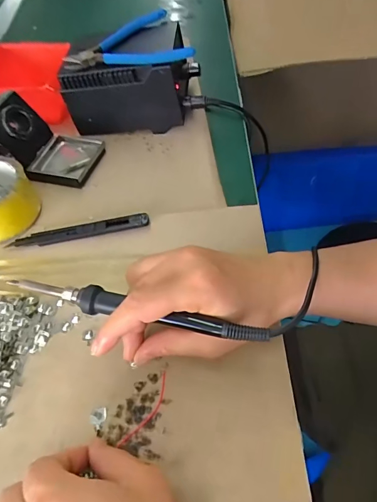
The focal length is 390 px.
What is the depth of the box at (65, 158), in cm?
46.8
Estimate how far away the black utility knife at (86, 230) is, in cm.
40.5
